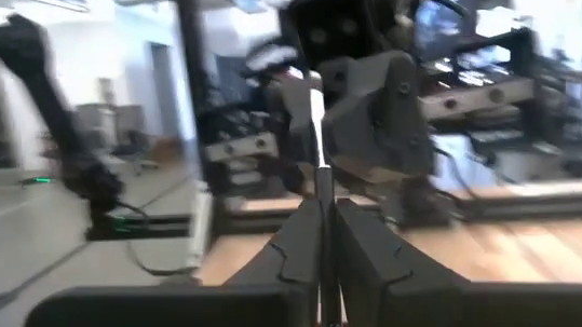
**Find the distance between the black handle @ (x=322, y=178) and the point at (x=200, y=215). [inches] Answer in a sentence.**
The black handle @ (x=322, y=178) and the point at (x=200, y=215) are 20.2 inches apart.

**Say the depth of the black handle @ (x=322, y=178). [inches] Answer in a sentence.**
The distance from the camera to the black handle @ (x=322, y=178) is 4.4 inches.

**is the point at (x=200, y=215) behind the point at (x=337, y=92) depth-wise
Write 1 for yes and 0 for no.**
1

